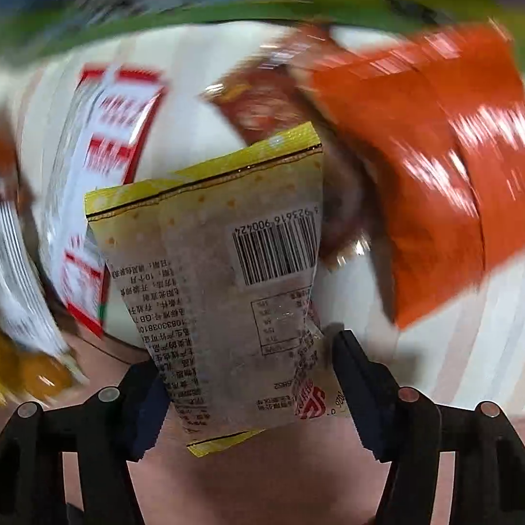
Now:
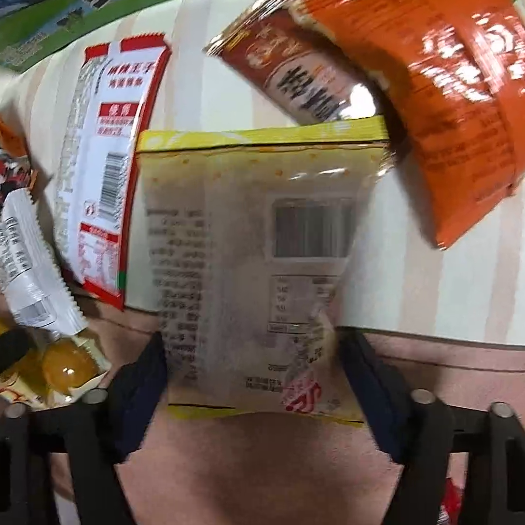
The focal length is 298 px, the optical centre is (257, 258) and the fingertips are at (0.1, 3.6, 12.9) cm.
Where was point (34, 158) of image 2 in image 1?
[24, 174]
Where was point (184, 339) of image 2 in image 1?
[187, 385]
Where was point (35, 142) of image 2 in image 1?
[26, 157]
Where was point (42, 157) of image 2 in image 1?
[32, 174]
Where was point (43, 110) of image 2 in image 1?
[35, 126]
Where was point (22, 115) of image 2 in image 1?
[14, 124]
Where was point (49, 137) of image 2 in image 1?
[40, 156]
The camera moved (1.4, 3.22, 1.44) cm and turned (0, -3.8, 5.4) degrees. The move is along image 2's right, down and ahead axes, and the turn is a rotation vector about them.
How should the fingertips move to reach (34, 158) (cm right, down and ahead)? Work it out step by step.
In image 1: (24, 174)
Lens distortion: too large to triangulate
Depth by eye ≈ 14.3 cm
Right of the camera ≈ -14.2 cm
Down from the camera ≈ -6.4 cm
From the fingertips = (right, down, depth) − fingertips = (-14.2, -6.4, 14.3) − (0.1, 3.6, 12.9) = (-14.3, -10.0, 1.4) cm
Would closing now pinch that exact spot? no
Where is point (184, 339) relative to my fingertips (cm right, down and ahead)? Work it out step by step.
In image 1: (187, 385)
Lens distortion: too large to triangulate
Depth by eye ≈ 11.1 cm
Right of the camera ≈ -2.8 cm
Down from the camera ≈ 3.2 cm
From the fingertips = (right, down, depth) − fingertips = (-2.8, 3.2, 11.1) − (0.1, 3.6, 12.9) = (-2.9, -0.4, -1.8) cm
Would closing now pinch that exact spot? maybe
